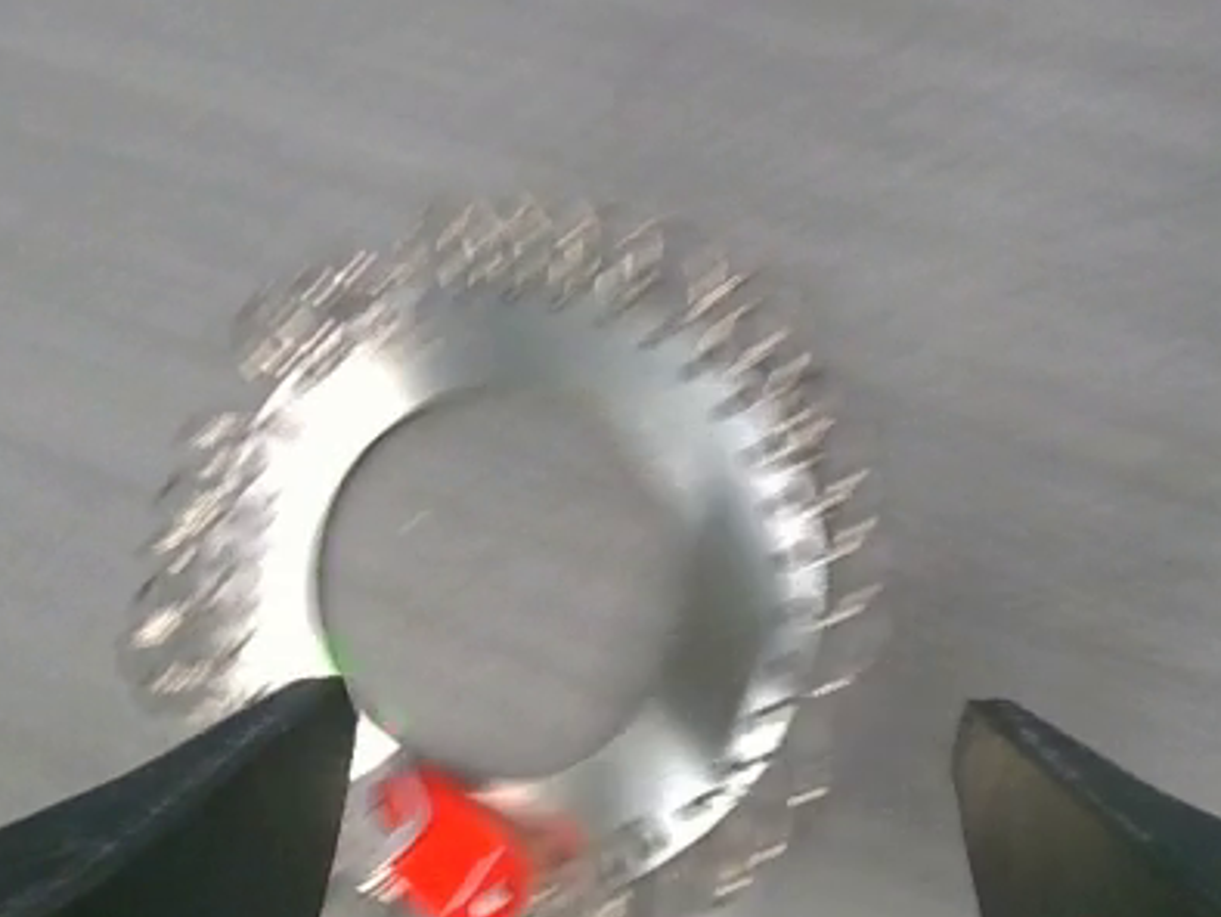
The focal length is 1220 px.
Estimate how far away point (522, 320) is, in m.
0.27
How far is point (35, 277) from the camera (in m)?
0.30
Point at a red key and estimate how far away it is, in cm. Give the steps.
Position in the image: (460, 865)
Opposite edges: (402, 897), (489, 810)
Size in pixels = sqrt((489 - 402)^2 + (897 - 810)^2) = 123 px
Physical size: about 2.5 cm
Depth = focal length * physical size / size in pixels = 1220 * 2.5 / 123 = 24.8 cm
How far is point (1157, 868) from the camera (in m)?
0.09
